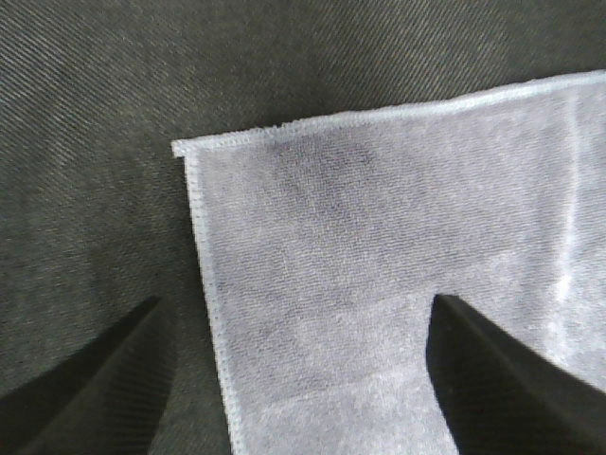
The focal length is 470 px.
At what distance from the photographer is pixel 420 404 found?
0.644 ft

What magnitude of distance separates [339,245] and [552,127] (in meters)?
0.11

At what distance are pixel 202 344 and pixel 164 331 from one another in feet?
0.28

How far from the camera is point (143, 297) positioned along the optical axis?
0.616 feet

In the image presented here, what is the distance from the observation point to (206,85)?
19.6cm

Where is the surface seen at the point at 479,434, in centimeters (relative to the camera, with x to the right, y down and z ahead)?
(3.5, 4.5, 9.3)

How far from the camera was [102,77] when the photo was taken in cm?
19.1

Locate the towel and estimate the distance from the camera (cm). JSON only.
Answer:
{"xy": [379, 284], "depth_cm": 19.8}

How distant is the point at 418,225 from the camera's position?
20.1cm

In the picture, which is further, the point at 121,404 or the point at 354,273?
the point at 354,273

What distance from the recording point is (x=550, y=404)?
0.236 feet

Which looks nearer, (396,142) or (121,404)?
(121,404)

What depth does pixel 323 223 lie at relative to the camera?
19.7 centimetres

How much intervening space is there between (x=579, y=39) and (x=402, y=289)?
14.0 centimetres

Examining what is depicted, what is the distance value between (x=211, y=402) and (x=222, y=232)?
2.66 inches

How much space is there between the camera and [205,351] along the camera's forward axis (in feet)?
0.62

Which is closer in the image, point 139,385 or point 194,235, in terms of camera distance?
point 139,385

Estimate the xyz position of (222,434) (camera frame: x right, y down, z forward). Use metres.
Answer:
(-0.032, 0.091, 0.188)
